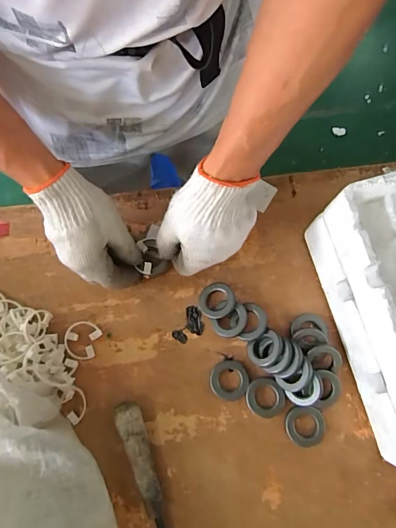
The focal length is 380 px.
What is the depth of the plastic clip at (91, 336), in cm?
44.6
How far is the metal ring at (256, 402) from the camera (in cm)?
43.4
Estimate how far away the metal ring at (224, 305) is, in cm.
45.1
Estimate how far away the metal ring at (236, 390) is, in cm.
43.6
